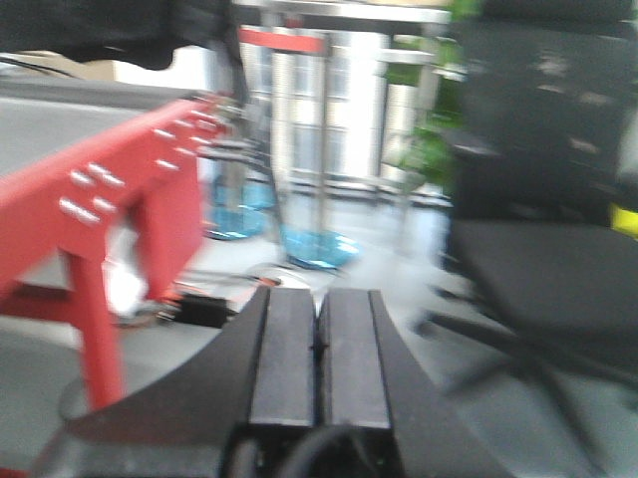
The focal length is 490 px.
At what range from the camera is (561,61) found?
4.189ft

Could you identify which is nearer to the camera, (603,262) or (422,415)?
(422,415)

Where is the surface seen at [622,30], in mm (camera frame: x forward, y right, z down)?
(1245, 793, -465)

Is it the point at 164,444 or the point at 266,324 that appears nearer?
the point at 164,444

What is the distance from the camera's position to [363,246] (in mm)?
2142

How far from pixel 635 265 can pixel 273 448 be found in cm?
130.1

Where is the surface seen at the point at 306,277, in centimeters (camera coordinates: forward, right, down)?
(189.1, -0.2, 23.9)

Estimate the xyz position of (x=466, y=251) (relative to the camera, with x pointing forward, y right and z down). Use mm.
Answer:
(1189, 383, 87)

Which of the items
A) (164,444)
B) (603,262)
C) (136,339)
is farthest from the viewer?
(136,339)

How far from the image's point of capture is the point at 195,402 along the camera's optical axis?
0.238ft

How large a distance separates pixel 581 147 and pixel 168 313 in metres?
1.314

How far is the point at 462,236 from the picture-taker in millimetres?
1242

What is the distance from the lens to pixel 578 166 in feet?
4.413

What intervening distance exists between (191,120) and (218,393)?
866 millimetres

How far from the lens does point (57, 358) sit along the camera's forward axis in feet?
4.659

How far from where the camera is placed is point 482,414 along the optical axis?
50.61 inches

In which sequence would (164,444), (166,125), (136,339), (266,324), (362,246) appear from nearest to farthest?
(164,444) < (266,324) < (166,125) < (136,339) < (362,246)

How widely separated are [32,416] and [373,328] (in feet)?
4.626

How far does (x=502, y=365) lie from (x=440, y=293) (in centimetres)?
52.9

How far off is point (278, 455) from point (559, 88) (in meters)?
1.438

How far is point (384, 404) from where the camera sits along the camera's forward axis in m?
0.078

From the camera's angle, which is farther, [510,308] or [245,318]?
[510,308]

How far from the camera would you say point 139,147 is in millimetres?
714
